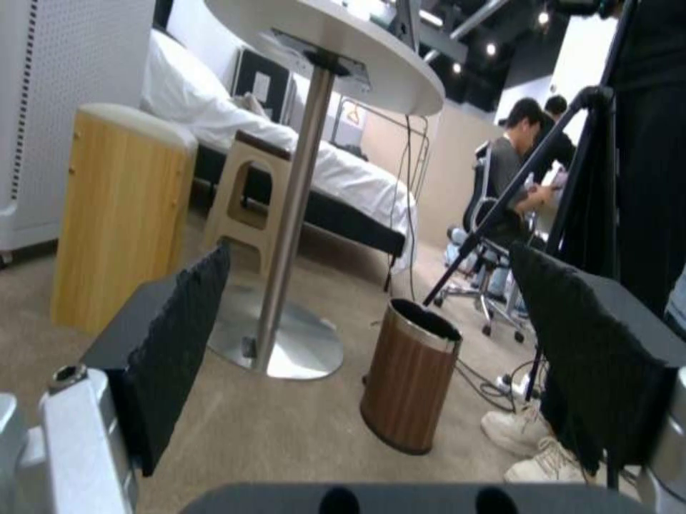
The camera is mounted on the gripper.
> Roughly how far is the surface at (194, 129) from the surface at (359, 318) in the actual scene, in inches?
Roughly 51.6 inches
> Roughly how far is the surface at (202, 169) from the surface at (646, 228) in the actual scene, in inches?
Roughly 84.0 inches
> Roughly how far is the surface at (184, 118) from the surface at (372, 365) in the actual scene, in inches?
Roughly 66.8 inches
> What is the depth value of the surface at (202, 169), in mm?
Roughly 2175 millimetres
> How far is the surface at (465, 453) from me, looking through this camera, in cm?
Roughly 105.6 centimetres
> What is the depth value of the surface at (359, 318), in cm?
Roughly 172.2 centimetres
